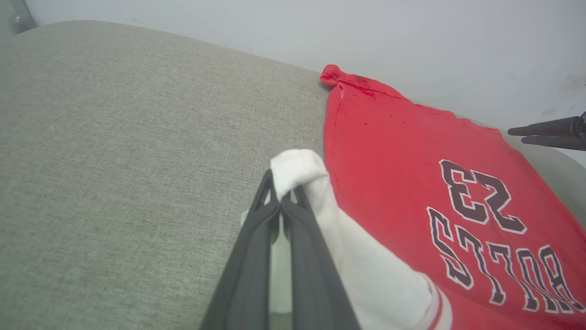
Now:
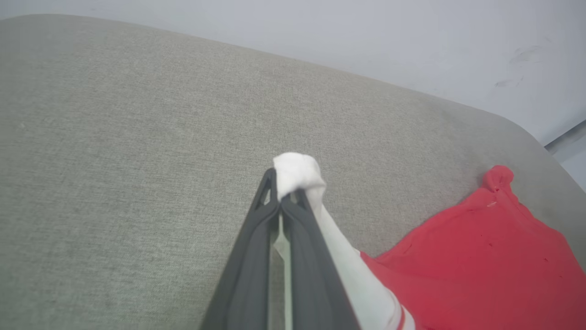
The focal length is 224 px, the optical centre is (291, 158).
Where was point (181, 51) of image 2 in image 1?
[219, 62]
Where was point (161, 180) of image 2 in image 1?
[193, 200]
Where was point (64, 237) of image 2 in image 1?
[79, 260]
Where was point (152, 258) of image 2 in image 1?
[176, 296]
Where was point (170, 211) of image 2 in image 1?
[201, 239]
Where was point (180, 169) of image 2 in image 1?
[214, 189]
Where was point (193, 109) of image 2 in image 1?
[230, 122]
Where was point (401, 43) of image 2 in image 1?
[441, 64]
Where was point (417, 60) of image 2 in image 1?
[457, 83]
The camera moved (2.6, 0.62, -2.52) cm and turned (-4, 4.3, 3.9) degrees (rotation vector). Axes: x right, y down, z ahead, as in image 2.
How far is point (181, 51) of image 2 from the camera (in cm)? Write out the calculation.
Match in image 1: (219, 62)
Lens distortion: small
Without the rotation = (219, 62) rotated by (4, -4.3, -3.9) degrees = (190, 46)
Parallax in x = 190 - 181 = 9 px, too small to triangulate
Estimated depth ≈ 32.1 cm
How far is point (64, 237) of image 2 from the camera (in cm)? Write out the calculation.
Match in image 1: (79, 260)
Lens distortion: too large to triangulate
Estimated depth ≈ 14.5 cm
